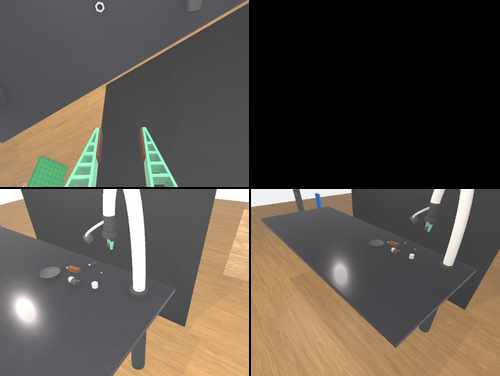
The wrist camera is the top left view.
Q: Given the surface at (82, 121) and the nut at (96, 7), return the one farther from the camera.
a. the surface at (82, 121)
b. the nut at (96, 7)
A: a
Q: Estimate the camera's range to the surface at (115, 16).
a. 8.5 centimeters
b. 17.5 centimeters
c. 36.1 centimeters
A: b
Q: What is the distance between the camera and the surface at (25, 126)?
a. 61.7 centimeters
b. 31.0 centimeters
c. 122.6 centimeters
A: b
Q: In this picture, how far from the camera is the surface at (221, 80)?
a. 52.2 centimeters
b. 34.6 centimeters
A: a
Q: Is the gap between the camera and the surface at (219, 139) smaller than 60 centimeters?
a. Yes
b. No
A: a
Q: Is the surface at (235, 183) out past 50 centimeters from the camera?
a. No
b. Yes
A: a
